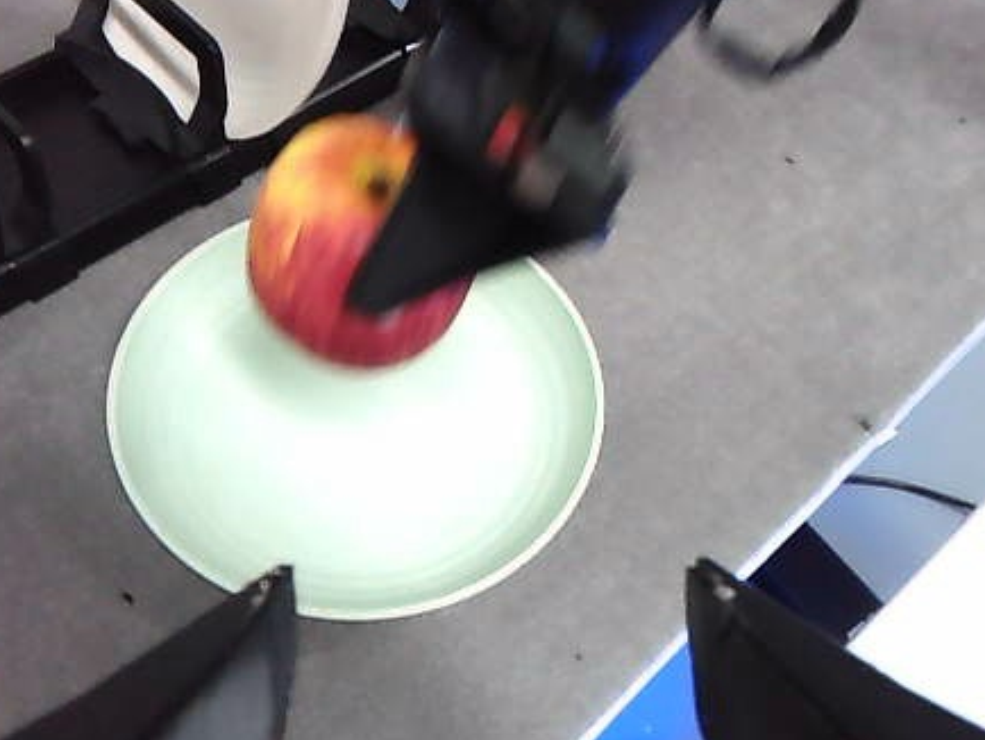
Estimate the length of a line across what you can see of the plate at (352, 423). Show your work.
Physical span ≈ 19.6 cm
Edge pixels: (108, 397), (596, 464)
Span in pixels = √((596 - 108)² + (464 - 397)²) = 493 px
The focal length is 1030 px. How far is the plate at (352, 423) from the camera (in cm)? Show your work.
Depth = focal length × physical span / span in pixels = 1030 × 19.6 / 493 = 40.9 cm
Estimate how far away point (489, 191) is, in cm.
28.8
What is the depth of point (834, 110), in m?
0.579
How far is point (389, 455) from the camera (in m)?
0.432
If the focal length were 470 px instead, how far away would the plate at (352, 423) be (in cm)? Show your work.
Depth = focal length × physical span / span in pixels = 470 × 19.6 / 493 = 18.7 cm
